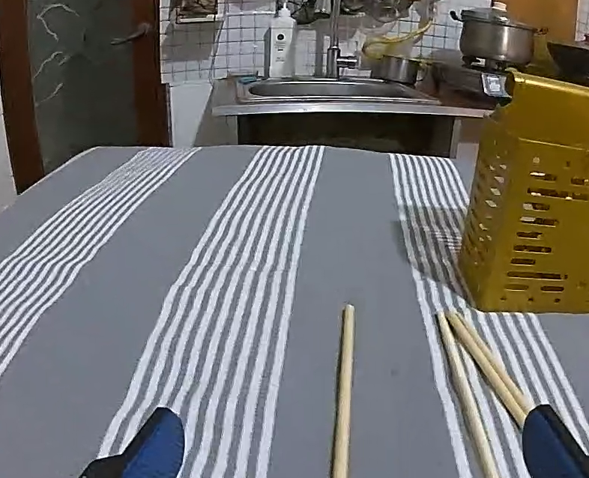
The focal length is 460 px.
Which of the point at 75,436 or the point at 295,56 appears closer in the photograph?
the point at 75,436

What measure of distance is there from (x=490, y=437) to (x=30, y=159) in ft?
5.977

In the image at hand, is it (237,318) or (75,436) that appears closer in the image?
(75,436)

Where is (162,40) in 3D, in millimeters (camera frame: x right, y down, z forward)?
(-473, -698, 1470)

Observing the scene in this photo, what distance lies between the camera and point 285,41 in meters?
1.472

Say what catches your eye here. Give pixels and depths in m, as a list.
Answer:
- single chopstick [338, 472]: 0.188 m
- yellow utensil holder [572, 221]: 0.274 m

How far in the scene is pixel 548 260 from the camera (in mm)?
288

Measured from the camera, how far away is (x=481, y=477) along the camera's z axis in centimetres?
18.4

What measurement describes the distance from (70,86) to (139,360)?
5.172 feet

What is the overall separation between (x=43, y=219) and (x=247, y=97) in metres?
0.791

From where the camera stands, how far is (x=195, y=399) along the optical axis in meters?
0.235

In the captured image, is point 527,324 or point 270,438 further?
point 527,324

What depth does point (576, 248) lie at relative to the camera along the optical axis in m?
0.282

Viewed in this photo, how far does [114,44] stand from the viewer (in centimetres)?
145.7

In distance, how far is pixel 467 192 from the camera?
516mm

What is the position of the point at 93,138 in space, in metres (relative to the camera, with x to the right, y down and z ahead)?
(-0.758, -0.389, 1.597)

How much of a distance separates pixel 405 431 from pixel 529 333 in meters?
0.132

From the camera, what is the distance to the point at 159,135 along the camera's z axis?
1.613m
